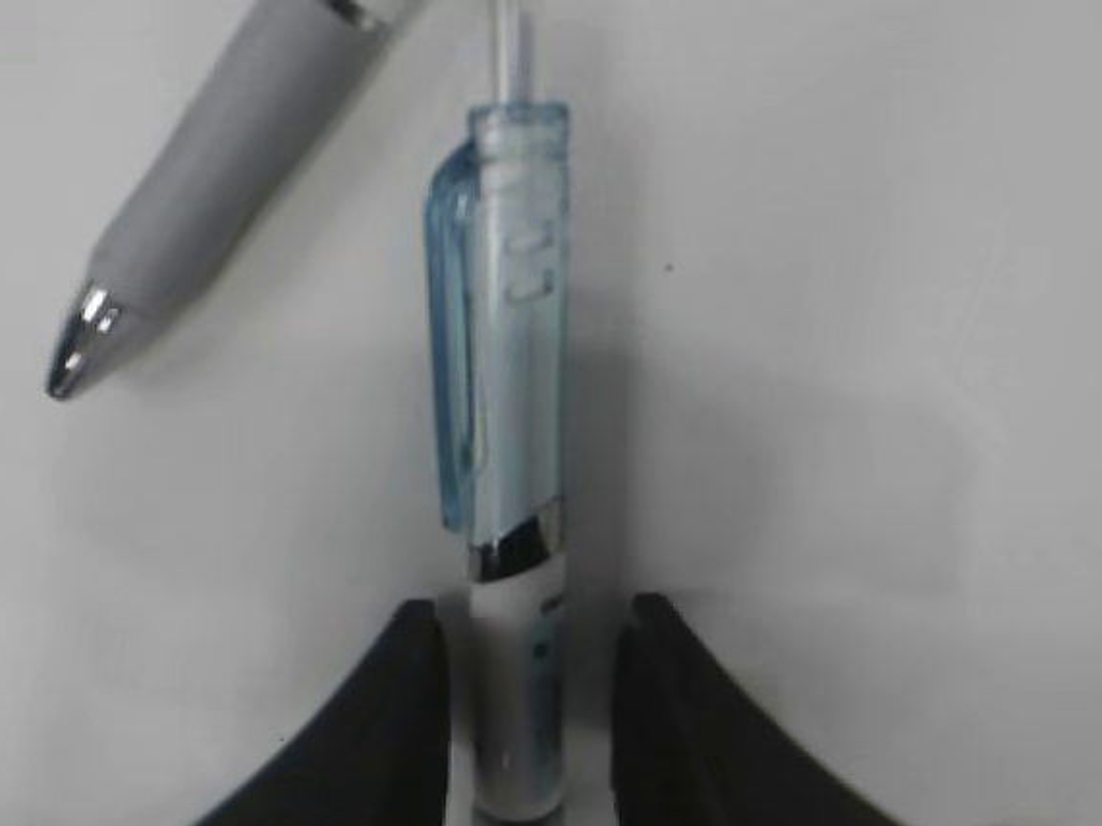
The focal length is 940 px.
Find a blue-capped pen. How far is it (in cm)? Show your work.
Pixel: (502, 386)
Edges: (435, 412), (562, 412)
Size in pixels = 562 - 435 = 127 px
Real size ~ 1.4 cm
Depth = focal length * real size / size in pixels = 940 * 1.4 / 127 = 10.4 cm
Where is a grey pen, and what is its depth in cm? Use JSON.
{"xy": [232, 163], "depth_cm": 10.0}
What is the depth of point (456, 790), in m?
0.130
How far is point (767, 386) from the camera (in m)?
0.113
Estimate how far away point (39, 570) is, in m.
0.125
